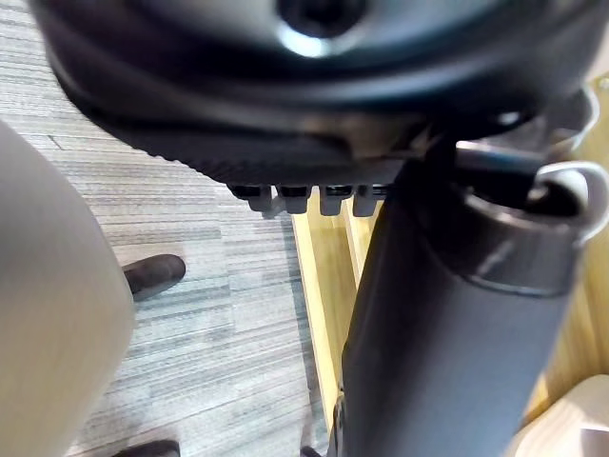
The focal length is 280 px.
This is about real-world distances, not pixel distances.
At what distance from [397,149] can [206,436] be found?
2.057 feet

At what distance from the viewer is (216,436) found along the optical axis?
519mm

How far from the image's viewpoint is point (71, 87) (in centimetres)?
5.0

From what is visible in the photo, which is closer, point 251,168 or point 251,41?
point 251,41

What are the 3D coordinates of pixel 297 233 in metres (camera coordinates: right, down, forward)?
(-0.039, -0.018, 0.551)

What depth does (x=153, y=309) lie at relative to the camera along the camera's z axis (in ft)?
1.646

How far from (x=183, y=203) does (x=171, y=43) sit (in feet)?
1.849

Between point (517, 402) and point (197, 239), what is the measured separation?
22.48 inches

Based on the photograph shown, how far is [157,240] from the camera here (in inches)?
20.44

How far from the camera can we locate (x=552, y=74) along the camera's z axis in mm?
39

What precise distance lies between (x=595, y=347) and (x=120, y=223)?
0.708 m

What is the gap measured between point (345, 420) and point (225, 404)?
0.565 metres

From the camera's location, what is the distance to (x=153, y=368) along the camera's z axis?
1.605 ft

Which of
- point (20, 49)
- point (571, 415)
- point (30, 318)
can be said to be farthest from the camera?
point (20, 49)

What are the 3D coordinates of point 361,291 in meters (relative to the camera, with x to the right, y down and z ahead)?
(0.010, 0.011, 0.065)

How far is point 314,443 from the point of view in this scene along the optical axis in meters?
0.603

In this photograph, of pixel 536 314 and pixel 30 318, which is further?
pixel 30 318

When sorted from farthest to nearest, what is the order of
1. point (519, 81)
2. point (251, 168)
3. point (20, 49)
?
point (20, 49), point (251, 168), point (519, 81)

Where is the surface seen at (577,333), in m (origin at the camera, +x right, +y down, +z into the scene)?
(0.287, 0.100, 0.310)

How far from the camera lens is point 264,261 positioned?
0.608 meters

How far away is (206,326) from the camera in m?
0.538

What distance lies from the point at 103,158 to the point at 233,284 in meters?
0.319
